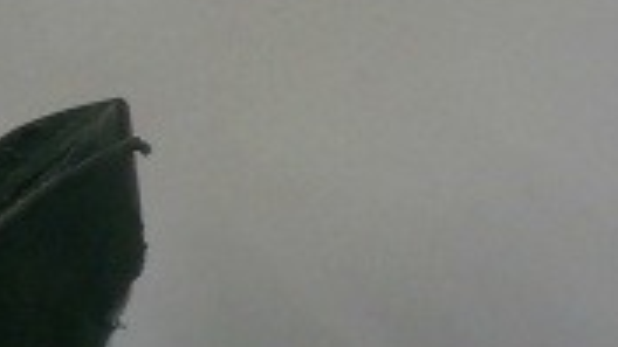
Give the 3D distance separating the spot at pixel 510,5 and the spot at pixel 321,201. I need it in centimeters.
9.2
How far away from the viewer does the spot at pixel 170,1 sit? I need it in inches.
9.2
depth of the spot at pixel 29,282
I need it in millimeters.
73
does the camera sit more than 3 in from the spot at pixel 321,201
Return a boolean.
true
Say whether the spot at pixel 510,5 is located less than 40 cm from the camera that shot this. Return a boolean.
true
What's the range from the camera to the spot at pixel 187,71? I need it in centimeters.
21.3
